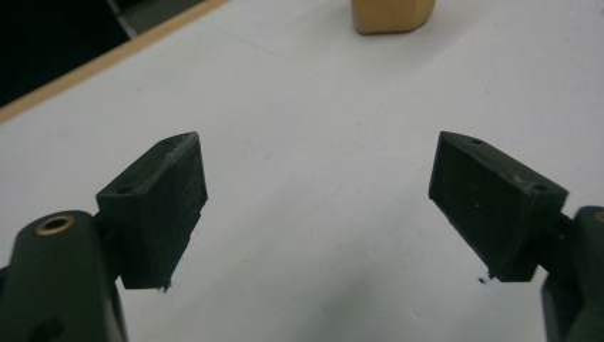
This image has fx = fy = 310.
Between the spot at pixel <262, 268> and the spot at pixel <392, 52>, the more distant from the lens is the spot at pixel <392, 52>.
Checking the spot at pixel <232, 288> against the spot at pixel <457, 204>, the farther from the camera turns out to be the spot at pixel <232, 288>.
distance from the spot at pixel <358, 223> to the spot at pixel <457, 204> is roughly 7.1 cm
